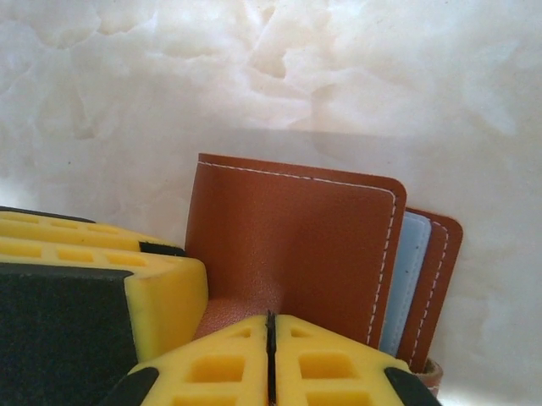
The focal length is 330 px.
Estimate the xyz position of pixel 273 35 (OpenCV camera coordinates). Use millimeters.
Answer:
(1, -59, 114)

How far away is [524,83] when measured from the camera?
0.294 feet

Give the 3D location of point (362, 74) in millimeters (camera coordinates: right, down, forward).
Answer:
(29, -42, 104)

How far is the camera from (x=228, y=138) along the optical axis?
0.120 m

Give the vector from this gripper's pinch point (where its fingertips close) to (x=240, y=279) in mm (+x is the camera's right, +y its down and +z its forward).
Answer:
(-10, -14, 5)

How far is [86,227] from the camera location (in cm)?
11.0

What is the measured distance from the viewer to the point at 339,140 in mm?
107

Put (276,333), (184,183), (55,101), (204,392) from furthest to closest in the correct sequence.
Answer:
1. (55,101)
2. (184,183)
3. (276,333)
4. (204,392)

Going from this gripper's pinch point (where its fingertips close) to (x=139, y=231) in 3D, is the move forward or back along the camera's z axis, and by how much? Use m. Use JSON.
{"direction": "forward", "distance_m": 0.041}

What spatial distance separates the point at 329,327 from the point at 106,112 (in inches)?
4.80

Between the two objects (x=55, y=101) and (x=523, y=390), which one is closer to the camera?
(x=523, y=390)

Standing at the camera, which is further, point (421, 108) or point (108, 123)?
point (108, 123)

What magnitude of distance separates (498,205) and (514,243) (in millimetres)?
11

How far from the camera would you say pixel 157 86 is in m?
0.130

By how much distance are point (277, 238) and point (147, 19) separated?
0.344 ft

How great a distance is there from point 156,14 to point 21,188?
103 mm

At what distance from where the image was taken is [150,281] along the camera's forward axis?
0.244 feet

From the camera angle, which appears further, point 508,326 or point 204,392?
point 508,326

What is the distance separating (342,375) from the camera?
71 mm

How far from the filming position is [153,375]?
0.202 feet

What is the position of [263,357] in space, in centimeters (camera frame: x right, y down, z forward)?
(-0.2, 3.1, 6.9)

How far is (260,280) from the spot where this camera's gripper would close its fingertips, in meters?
0.015

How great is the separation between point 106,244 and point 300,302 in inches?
2.46

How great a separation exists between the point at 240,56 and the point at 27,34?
0.112 meters

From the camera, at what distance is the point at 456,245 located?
9.4 centimetres

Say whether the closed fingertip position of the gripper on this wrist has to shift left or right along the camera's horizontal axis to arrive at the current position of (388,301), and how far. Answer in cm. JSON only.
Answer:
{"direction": "right", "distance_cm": 3.2}

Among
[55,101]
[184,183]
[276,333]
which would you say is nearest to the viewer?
[276,333]
